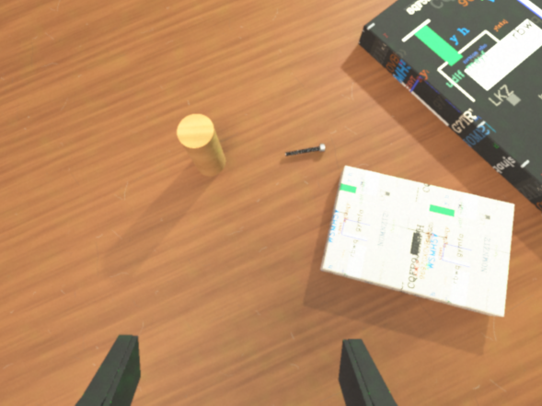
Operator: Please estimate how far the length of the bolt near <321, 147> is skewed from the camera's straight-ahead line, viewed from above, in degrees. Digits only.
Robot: 84
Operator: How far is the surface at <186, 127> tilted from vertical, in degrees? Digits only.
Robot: 90
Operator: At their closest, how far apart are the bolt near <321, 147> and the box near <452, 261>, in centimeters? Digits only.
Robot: 2
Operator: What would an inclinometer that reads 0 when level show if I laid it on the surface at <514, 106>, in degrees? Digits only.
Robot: 0
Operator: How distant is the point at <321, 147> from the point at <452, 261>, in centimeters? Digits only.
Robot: 12
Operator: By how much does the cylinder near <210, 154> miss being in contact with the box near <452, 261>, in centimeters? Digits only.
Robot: 9
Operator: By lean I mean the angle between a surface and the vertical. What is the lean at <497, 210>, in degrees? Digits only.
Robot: 90
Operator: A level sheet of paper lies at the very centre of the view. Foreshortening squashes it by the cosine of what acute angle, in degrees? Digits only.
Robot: 13
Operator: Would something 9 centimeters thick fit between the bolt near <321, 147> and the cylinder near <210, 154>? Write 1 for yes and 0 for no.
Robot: 0
